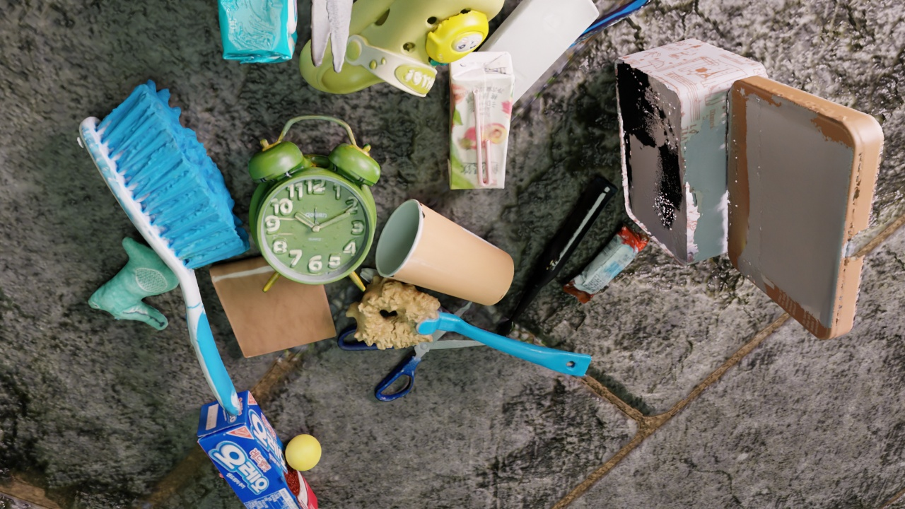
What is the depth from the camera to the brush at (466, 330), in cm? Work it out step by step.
Edges: (340, 337), (587, 367)
Physical span across the line of sight ~ 25.3 cm
Span in pixels = sqrt((587 - 340)**2 + (367 - 337)**2) = 249 px
Focal length ~ 650 px
Depth = focal length * physical span / span in pixels = 650 * 25.3 / 249 = 66.0 cm
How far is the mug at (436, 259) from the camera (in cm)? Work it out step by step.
Edges: (379, 236), (514, 274)
Physical span across the line of sight ~ 13.8 cm
Span in pixels = sqrt((514 - 379)**2 + (274 - 236)**2) = 140 px
Depth = focal length * physical span / span in pixels = 650 * 13.8 / 140 = 64.1 cm
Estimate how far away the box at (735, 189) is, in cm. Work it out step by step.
Edges: (619, 58), (845, 333)
Physical span across the line of sight ~ 29.6 cm
Span in pixels = sqrt((845 - 619)**2 + (333 - 58)**2) = 356 px
Depth = focal length * physical span / span in pixels = 650 * 29.6 / 356 = 54.0 cm
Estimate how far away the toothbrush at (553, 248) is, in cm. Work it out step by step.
Edges: (608, 180), (499, 333)
Physical span across the line of sight ~ 20.2 cm
Span in pixels = sqrt((608 - 499)**2 + (333 - 180)**2) = 188 px
Depth = focal length * physical span / span in pixels = 650 * 20.2 / 188 = 69.8 cm
